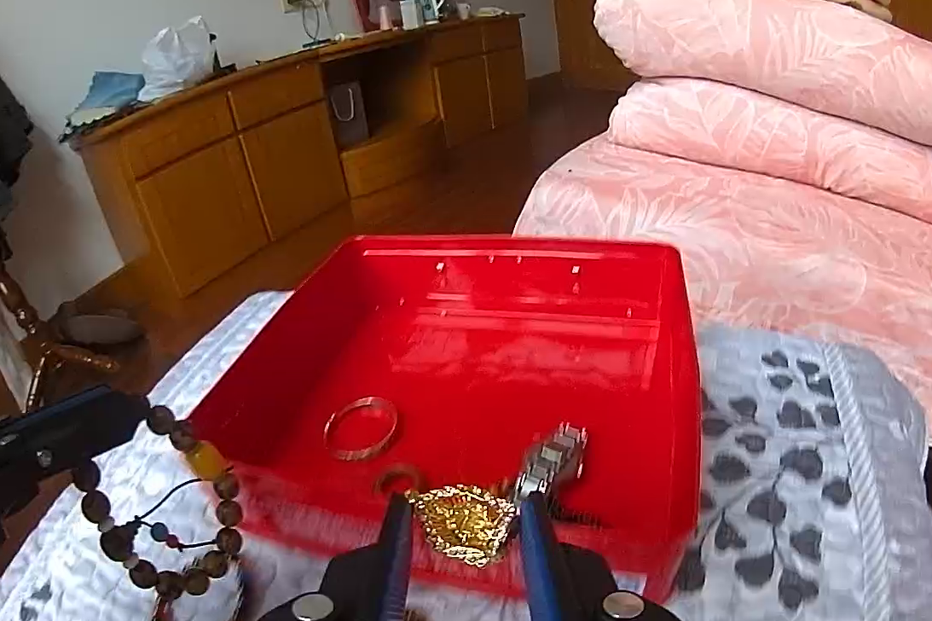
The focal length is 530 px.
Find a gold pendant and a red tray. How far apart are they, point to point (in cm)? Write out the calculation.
Gold pendant: at (467, 521), depth ≈ 11.8 cm
Red tray: at (491, 340), depth ≈ 38.0 cm
Offset in the image plane ≈ 6.1 cm
Depth offset = 38.0 - 11.8 = 26.2 cm
Distance = sqrt(offset in the image plane^2 + depth offset^2) = sqrt(6.1^2 + 26.2^2) = 26.9 cm
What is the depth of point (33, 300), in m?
1.38
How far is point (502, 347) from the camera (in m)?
0.37
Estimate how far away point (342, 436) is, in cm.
32.4
